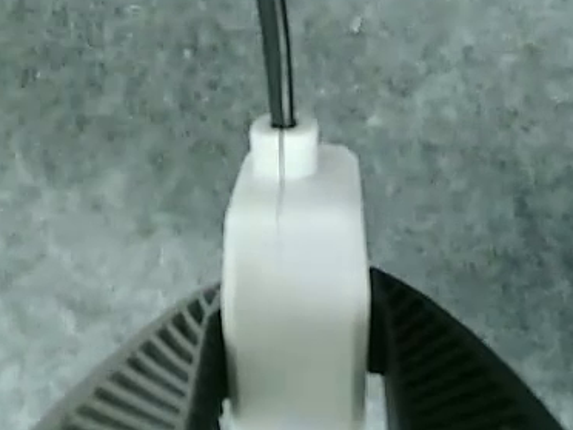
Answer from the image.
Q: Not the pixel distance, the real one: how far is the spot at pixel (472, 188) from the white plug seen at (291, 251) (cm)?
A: About 6 centimeters.
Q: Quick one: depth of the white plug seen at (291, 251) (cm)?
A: About 11 centimeters.
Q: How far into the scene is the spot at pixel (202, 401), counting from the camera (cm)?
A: About 10 centimeters.
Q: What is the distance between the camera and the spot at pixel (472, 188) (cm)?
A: About 15 centimeters.
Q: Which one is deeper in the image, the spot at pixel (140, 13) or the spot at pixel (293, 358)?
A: The spot at pixel (140, 13).
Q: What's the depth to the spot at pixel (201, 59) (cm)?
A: About 15 centimeters.
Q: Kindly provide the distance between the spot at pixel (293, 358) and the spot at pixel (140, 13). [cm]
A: About 8 centimeters.
